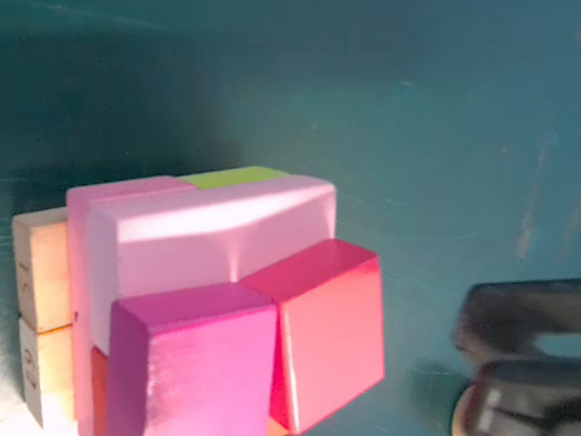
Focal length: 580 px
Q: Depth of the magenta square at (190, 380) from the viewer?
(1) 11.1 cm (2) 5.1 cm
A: 1
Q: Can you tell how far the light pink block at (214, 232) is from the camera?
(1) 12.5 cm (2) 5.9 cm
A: 1
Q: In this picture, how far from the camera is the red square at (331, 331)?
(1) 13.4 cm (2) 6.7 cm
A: 1
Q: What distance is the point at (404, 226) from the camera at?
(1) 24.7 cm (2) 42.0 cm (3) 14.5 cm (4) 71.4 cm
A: 1
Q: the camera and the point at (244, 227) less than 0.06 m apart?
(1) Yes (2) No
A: 2
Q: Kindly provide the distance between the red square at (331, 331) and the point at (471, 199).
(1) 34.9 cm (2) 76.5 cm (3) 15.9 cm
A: 3
